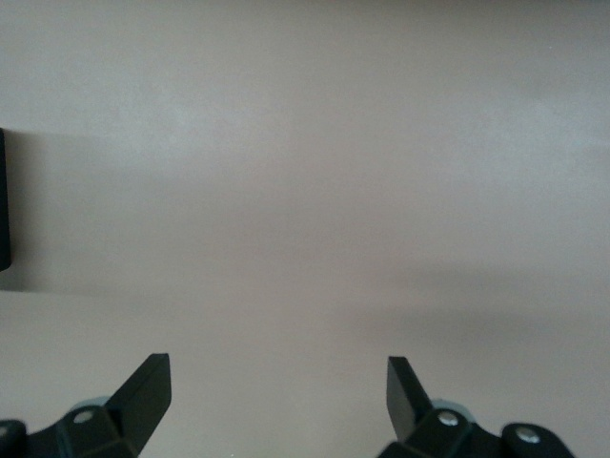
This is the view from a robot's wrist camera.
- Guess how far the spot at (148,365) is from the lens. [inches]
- Approx. 5.3 inches
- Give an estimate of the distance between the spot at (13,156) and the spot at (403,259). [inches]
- Approx. 24.7 inches
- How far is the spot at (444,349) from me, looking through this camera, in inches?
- Approx. 23.4 inches
